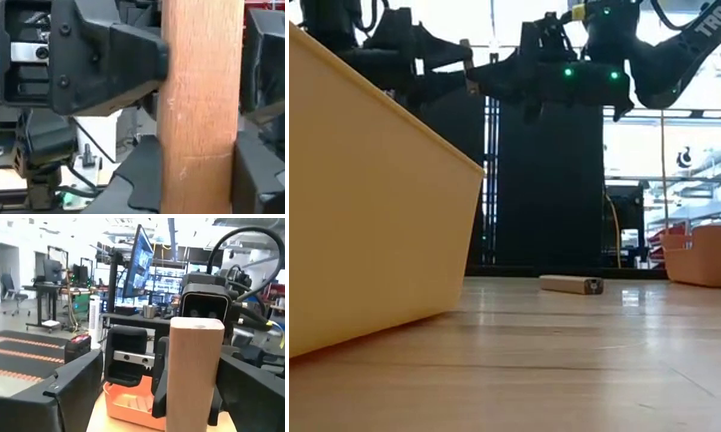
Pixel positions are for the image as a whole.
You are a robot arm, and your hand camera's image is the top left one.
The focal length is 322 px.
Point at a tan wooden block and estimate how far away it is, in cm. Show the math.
Pixel: (199, 94)
Edges: (159, 97), (238, 101)
Span in pixels = √((238 - 159)² + (101 - 97)²) = 79 px
Actual span ≈ 2.4 cm
Distance from the camera = focal length × actual span / span in pixels = 322 × 2.4 / 79 = 9.8 cm
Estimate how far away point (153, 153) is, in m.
0.088
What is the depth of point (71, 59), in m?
0.145
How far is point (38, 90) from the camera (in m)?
0.172
